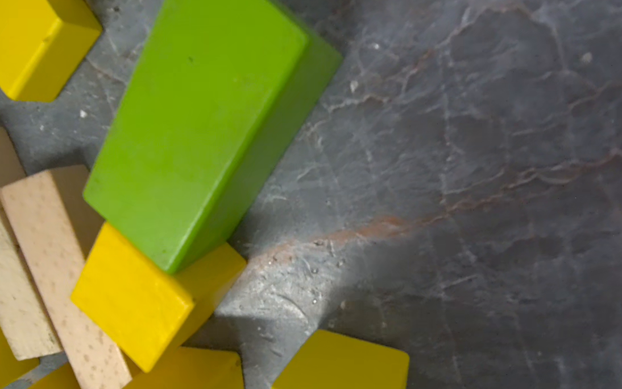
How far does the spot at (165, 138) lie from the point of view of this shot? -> 3.5 in
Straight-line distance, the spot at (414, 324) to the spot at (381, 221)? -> 1.2 in
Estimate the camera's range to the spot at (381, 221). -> 4.2 in
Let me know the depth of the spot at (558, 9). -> 3.4 in
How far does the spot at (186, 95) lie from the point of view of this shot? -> 3.3 in
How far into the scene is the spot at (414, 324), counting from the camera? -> 4.2 in
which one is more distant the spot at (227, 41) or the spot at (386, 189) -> The spot at (386, 189)
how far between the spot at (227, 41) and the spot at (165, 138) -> 1.0 in
